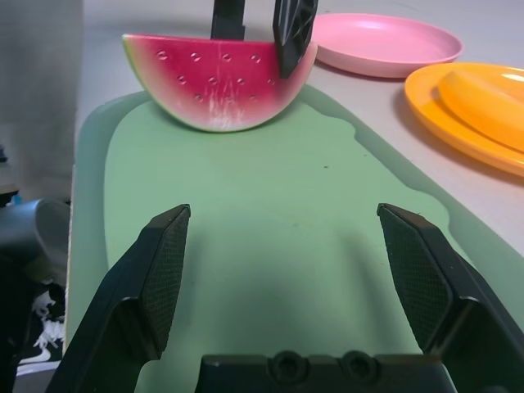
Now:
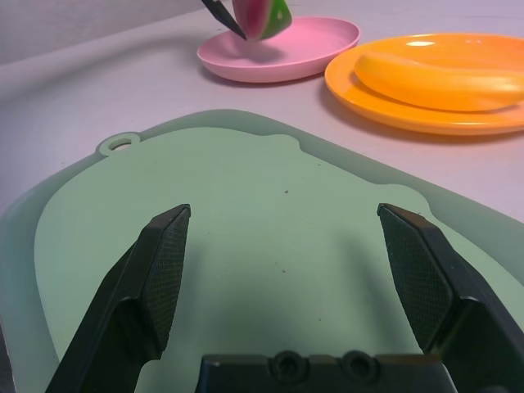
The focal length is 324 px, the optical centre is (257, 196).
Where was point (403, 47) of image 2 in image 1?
[498, 76]
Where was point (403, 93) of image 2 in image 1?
[475, 119]
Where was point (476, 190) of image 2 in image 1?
[506, 228]
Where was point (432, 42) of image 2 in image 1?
out of view
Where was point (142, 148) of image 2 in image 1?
hidden
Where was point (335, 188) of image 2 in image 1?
[371, 181]
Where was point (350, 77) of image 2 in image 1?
[432, 91]
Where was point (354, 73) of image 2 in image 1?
[437, 87]
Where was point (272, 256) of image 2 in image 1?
[292, 215]
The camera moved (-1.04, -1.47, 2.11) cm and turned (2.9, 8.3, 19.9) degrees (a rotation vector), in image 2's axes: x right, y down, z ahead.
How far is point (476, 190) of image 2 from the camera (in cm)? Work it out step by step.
In image 1: (506, 228)
Lens distortion: small
Corrected for the turn = (506, 228) rotated by (-2.9, -8.3, -19.9) degrees = (438, 169)
Shift in x = 438 - 476 = -38 px
Pixels from centre = 438 - 257 = 181 px
Depth = (focal length * move right - pixels from centre * move ahead) / shift = (324 * (-1.04) - 181 * 2.11) / (-38) = (-336.96 - 381.91) / (-38) = -718.87 / (-38) = 18.9 cm
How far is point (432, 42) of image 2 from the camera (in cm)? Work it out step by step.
In image 1: out of view, so can't triangulate
Depth by eye: about 34.5 cm
